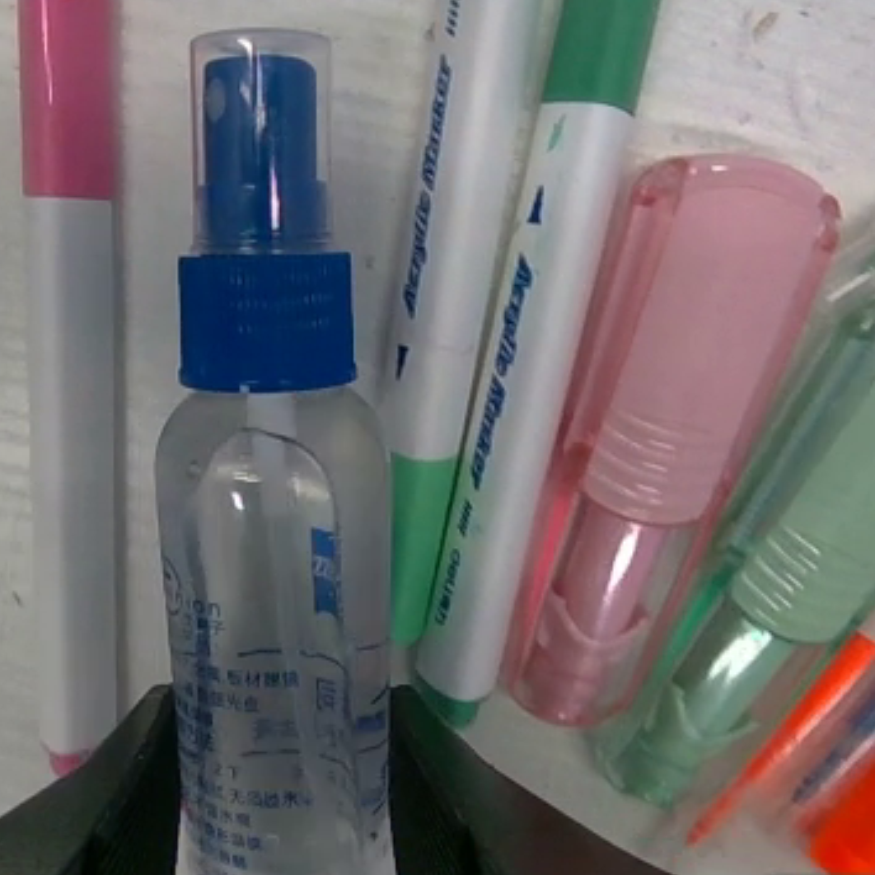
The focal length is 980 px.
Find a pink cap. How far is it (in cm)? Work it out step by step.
Pixel: (55, 6)
Edge pixels: (20, 85), (114, 82)
Apparent span = √((114 - 20)² + (85 - 82)²) = 94 px
True span ≈ 1.2 cm
Distance = focal length × true span / apparent span = 980 × 1.2 / 94 = 12.5 cm
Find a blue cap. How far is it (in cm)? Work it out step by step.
Pixel: (263, 290)
Edge pixels: (268, 30), (268, 391)
Apparent span = 391 - 30 = 361 px
True span ≈ 4.2 cm
Distance = focal length × true span / apparent span = 980 × 4.2 / 361 = 11.4 cm
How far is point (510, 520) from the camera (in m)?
0.143
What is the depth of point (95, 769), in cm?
10.7
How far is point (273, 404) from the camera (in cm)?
12.0
